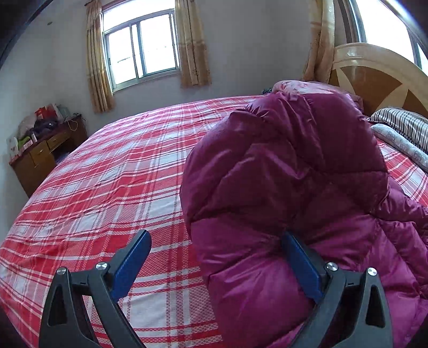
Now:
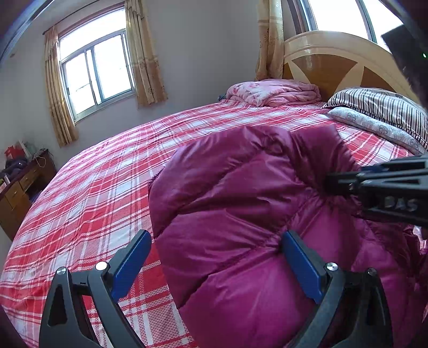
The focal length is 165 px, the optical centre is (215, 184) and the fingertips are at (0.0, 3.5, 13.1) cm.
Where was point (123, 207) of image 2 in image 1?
[168, 177]
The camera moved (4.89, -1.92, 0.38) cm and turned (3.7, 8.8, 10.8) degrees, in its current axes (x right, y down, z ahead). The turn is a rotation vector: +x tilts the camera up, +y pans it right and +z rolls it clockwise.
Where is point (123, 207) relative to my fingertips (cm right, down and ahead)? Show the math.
In image 1: (168, 177)
Lens distortion: too large to triangulate
Depth ≈ 31.0 cm
Right of the camera ≈ -19.4 cm
Down from the camera ≈ 4.8 cm
Offset = (right, down, depth) − fingertips = (-19.4, 4.8, 31.0) − (0.0, 3.5, 13.1) = (-19.4, 1.3, 17.9) cm
Between the fingers? no
